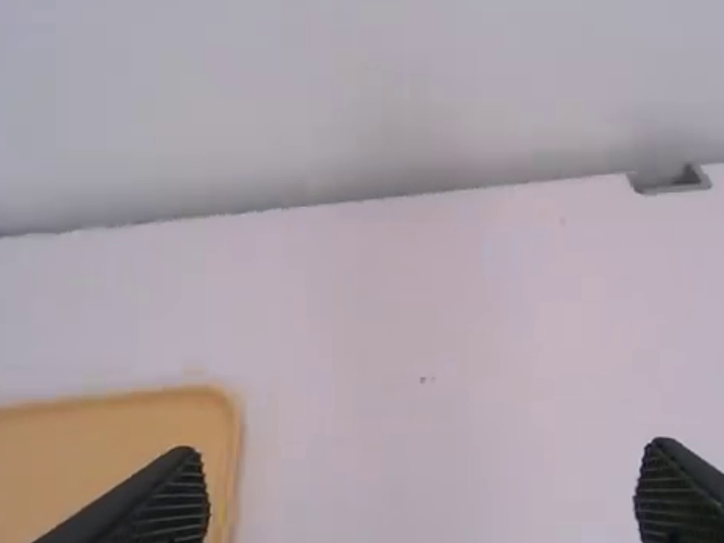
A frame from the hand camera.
the surface at (x=527, y=263) camera range	45.5 cm
distance from the surface at (x=699, y=485) to the surface at (x=527, y=263)	39.4 cm
camera range to the surface at (x=699, y=485)	7.2 cm
camera depth of the surface at (x=448, y=509)	34.5 cm
depth to the surface at (x=179, y=174)	53.9 cm
d(the surface at (x=448, y=509), the surface at (x=501, y=398))	7.8 cm
